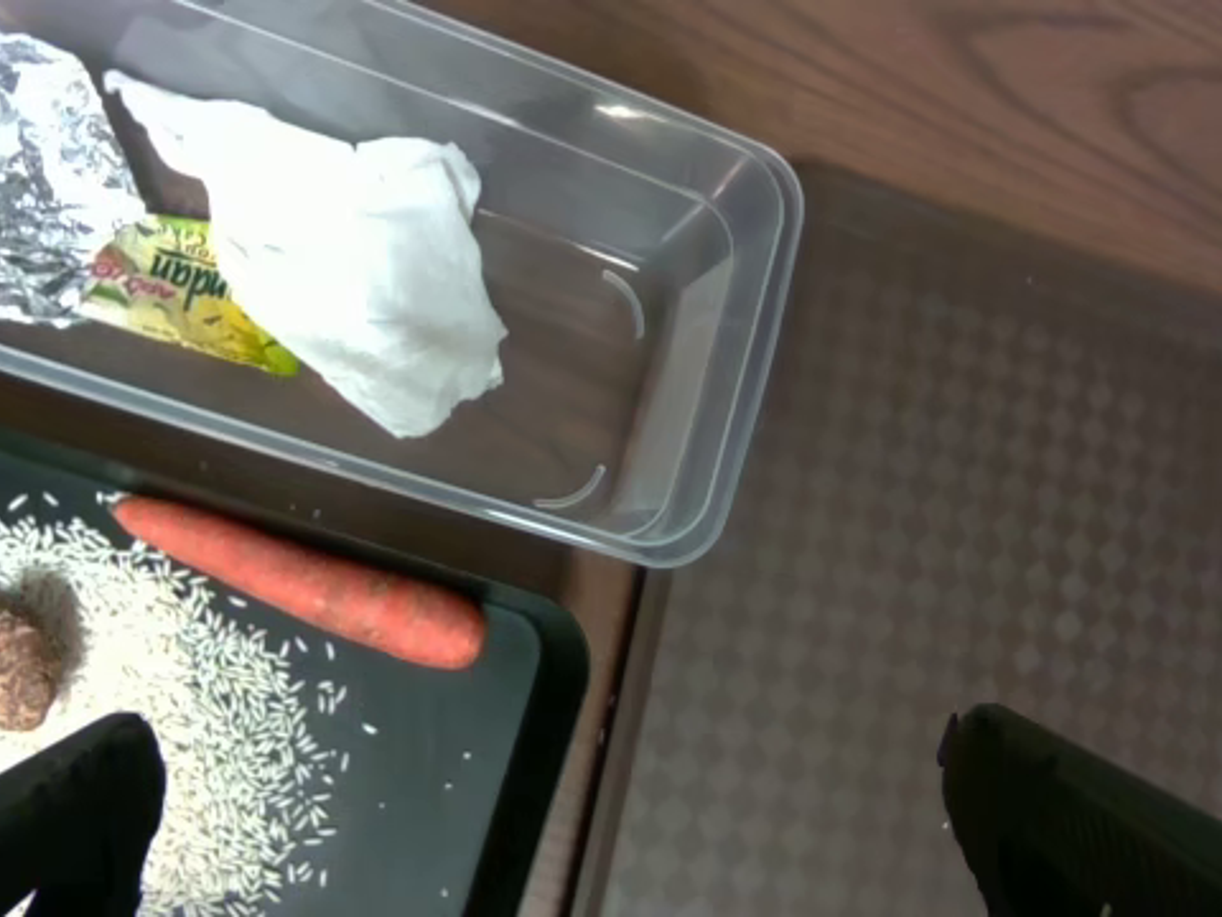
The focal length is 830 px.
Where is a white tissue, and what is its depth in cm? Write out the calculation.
Pixel: (350, 258)
Endpoints: (227, 277), (445, 145)
Apparent size = sqrt((445 - 227)^2 + (277 - 145)^2) = 255 px
Physical size: about 9.0 cm
Depth = focal length * physical size / apparent size = 830 * 9.0 / 255 = 29.3 cm
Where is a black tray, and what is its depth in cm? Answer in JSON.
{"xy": [451, 839], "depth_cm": 30.3}
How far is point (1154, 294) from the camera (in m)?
0.381
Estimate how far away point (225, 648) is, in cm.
29.6
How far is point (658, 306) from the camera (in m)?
0.339
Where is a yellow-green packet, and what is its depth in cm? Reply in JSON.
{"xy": [156, 294], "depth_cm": 29.0}
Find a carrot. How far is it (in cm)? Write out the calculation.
Pixel: (383, 610)
Endpoints: (121, 523), (481, 643)
Apparent size = sqrt((481 - 121)^2 + (643 - 523)^2) = 379 px
Physical size: about 13.1 cm
Depth = focal length * physical size / apparent size = 830 * 13.1 / 379 = 28.7 cm
